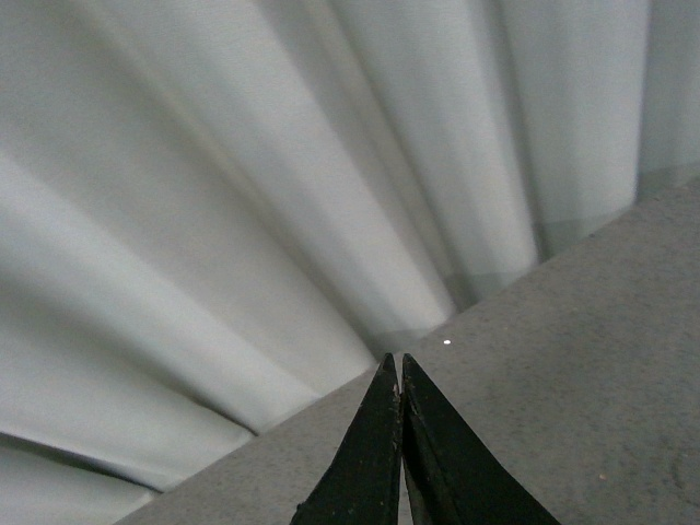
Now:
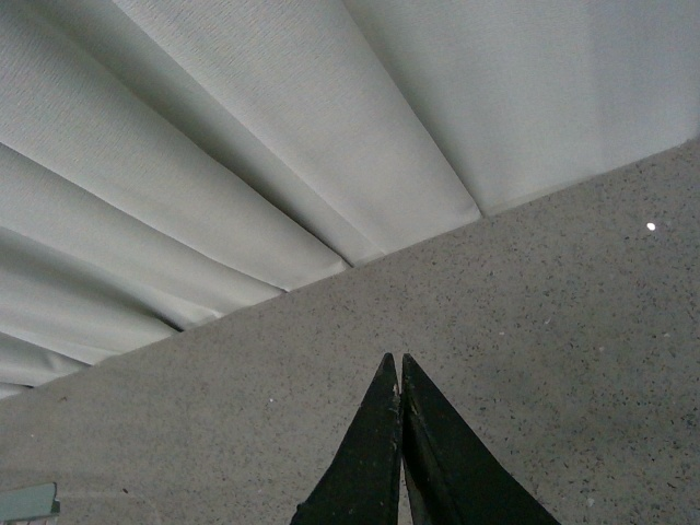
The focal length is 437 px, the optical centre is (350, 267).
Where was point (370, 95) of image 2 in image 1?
[124, 400]
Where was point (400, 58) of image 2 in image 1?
[149, 365]
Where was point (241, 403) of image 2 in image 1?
out of view
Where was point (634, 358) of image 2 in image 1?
out of view
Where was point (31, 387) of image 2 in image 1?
out of view
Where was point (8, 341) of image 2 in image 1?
out of view
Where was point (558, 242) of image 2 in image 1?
[296, 456]
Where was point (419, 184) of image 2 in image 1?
[185, 435]
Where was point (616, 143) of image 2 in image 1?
[315, 384]
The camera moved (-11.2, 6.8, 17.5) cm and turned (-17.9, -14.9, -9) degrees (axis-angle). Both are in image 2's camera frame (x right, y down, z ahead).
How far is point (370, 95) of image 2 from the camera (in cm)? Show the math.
In image 1: (124, 400)
Lens distortion: small
Without the rotation = (124, 400) rotated by (17.9, 14.9, 9) degrees = (253, 230)
Shift in y = 230 − 95 = 135 px
Pixels from centre = 230 − 267 = -37 px
Depth = (focal length × move down − pixels from centre × move ahead) ÷ shift = (437 × 6.8 − (-37) × 17.5) ÷ 135 = (2971.6 − (-647.5)) ÷ 135 = 3619.1 ÷ 135 = 26.8 cm
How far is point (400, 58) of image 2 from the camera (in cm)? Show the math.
In image 1: (149, 365)
Lens distortion: small
Without the rotation = (149, 365) rotated by (17.9, 14.9, 9) degrees = (275, 203)
Shift in y = 203 − 58 = 145 px
Pixels from centre = 203 − 267 = -64 px
Depth = (focal length × move down − pixels from centre × move ahead) ÷ shift = (437 × 6.8 − (-64) × 17.5) ÷ 145 = (2971.6 − (-1120)) ÷ 145 = 4091.6 ÷ 145 = 28.2 cm
